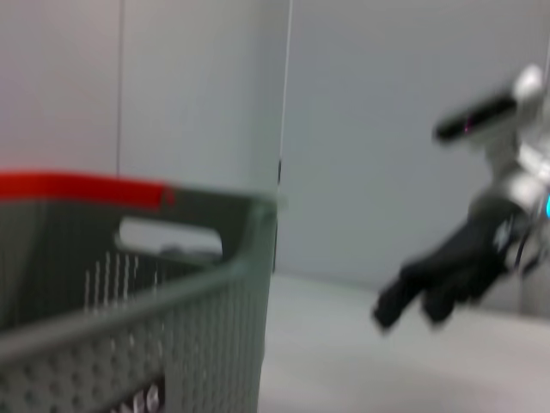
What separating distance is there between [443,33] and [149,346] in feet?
2.367

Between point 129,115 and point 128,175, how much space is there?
6.5 cm

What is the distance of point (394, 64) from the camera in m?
0.830

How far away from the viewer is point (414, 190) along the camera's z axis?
83.7 cm

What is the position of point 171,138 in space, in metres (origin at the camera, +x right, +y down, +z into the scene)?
(-0.120, -0.088, 0.638)

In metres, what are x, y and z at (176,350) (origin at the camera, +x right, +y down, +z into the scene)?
(-0.046, 0.069, 0.259)

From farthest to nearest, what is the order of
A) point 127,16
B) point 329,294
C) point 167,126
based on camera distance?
1. point 329,294
2. point 167,126
3. point 127,16

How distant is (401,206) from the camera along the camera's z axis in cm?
84.7

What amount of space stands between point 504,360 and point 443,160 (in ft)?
1.165

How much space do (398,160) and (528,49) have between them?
0.239 metres

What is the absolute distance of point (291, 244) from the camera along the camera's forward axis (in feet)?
3.046

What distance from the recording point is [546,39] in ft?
2.452

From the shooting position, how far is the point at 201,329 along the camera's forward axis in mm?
280

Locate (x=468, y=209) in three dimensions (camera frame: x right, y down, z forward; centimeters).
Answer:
(30.6, -0.1, 81.0)

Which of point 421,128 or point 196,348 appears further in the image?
point 421,128

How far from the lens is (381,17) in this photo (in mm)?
830

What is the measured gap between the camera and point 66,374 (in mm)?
201

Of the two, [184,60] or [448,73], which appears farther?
[448,73]

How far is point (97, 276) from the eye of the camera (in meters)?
0.473

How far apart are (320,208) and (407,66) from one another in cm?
26.7

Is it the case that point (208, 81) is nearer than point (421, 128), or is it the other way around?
point (208, 81)

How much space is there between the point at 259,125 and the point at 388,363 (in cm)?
43.9

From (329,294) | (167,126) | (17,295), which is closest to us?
(17,295)
